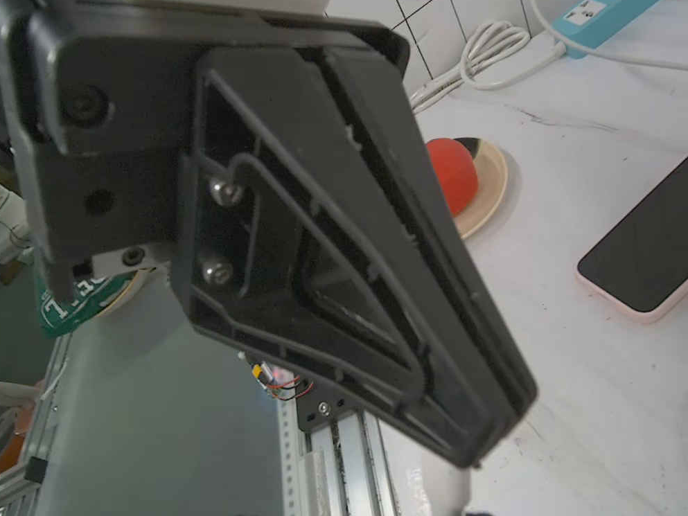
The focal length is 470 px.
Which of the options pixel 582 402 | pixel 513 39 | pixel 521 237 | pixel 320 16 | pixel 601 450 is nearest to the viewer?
pixel 320 16

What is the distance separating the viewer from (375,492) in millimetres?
394

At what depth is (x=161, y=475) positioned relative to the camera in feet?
1.750

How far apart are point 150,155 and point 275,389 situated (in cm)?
43.5

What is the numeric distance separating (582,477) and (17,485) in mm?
721

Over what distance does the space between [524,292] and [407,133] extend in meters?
0.362

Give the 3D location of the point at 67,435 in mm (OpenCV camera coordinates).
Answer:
(-397, 239, 678)

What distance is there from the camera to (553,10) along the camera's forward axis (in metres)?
0.638

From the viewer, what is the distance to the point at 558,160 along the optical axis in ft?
1.573

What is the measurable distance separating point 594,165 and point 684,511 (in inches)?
11.51

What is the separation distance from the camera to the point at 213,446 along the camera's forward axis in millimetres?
516

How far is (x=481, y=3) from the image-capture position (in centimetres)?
62.3

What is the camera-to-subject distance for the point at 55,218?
0.280ft

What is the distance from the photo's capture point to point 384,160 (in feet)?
0.279

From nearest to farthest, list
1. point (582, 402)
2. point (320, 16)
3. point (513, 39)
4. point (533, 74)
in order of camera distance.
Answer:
point (320, 16) < point (582, 402) < point (533, 74) < point (513, 39)

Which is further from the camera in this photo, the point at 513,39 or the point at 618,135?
the point at 513,39

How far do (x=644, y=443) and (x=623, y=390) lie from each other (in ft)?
0.120

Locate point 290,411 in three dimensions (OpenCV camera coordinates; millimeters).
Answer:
(-55, 151, 485)

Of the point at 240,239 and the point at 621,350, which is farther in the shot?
the point at 621,350

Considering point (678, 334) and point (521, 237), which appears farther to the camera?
point (521, 237)

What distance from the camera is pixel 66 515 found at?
58.4 centimetres

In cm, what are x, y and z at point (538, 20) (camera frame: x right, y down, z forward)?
(25.6, -28.9, 60.9)

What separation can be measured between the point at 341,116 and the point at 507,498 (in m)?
0.328
